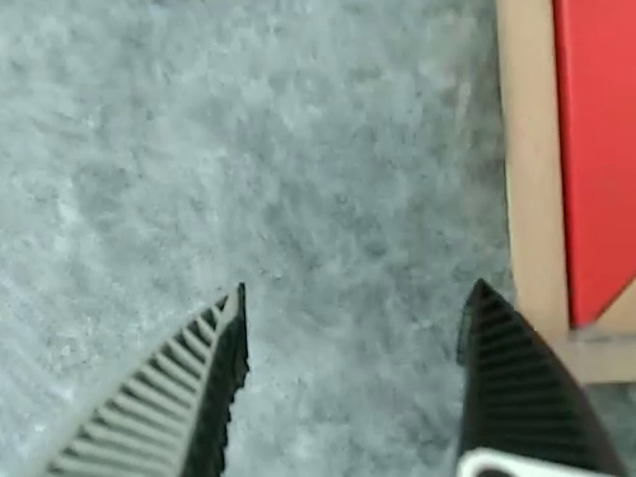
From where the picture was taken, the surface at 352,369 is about 6 inches away.
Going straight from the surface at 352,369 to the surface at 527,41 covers 4 inches.
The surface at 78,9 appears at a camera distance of 6 inches.
